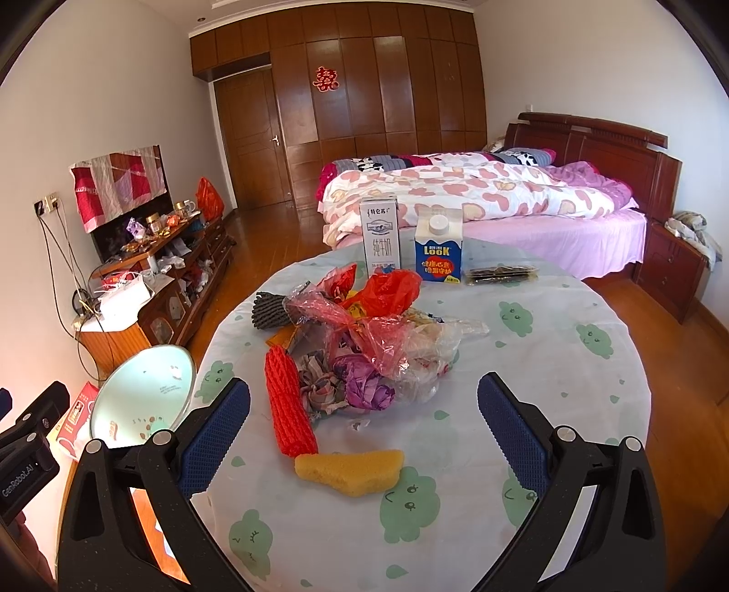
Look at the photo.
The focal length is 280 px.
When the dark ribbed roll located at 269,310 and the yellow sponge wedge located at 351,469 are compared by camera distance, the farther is the dark ribbed roll.
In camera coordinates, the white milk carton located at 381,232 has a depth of 41.7 centimetres.
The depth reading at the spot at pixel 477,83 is 274.3 centimetres.
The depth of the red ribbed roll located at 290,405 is 21.6 centimetres.
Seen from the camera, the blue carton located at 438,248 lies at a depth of 40.8 centimetres.
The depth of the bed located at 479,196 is 103.3 centimetres.
